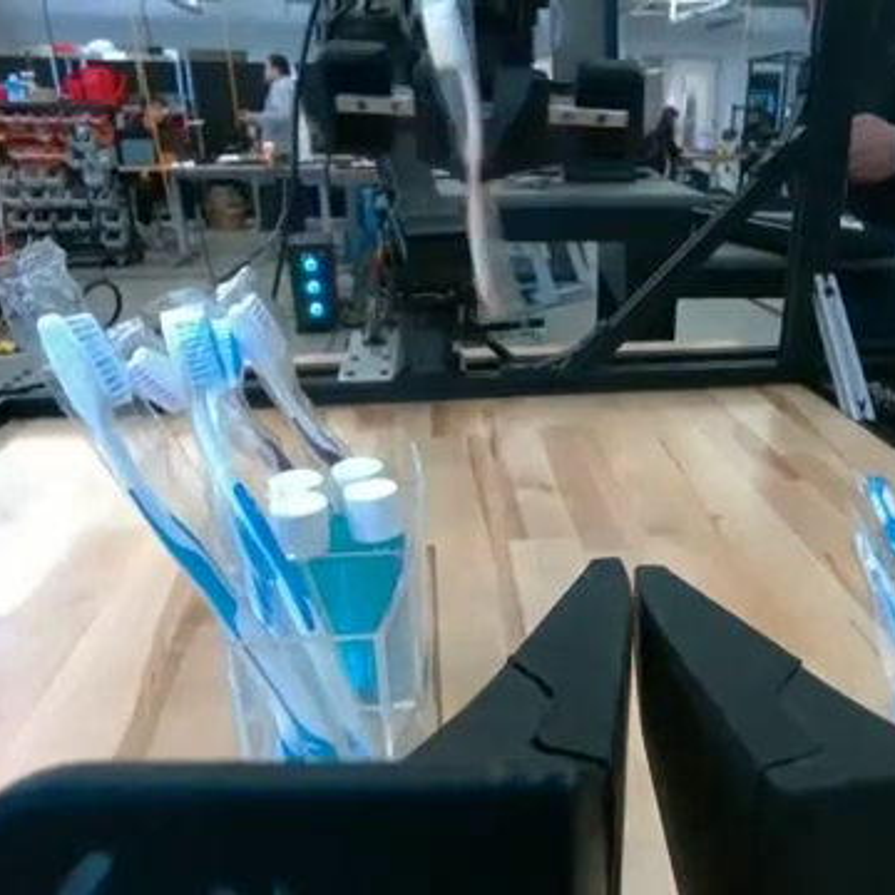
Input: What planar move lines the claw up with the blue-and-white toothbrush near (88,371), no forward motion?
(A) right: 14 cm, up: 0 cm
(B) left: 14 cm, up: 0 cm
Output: B
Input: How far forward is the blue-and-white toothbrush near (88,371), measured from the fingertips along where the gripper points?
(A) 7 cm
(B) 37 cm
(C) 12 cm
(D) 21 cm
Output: C
